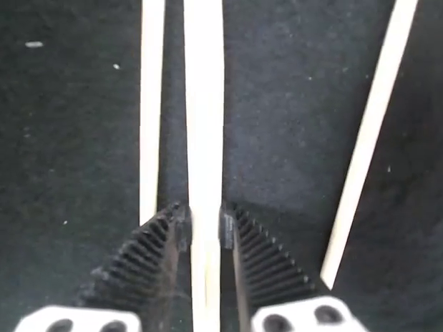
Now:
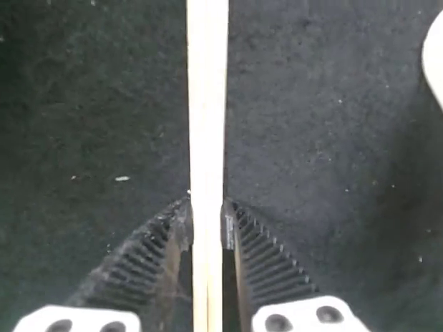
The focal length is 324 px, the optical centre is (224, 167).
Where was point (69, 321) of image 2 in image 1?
on the gripper
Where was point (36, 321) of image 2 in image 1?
on the gripper
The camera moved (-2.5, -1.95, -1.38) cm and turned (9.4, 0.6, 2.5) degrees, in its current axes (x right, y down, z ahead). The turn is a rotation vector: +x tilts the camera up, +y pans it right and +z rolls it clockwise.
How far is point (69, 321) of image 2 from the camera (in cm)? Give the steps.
In image 1: it moves with the camera, so can't triangulate
Estimated depth ≈ 7.3 cm
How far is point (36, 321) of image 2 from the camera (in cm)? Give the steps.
In image 1: it moves with the camera, so can't triangulate
Estimated depth ≈ 7.2 cm
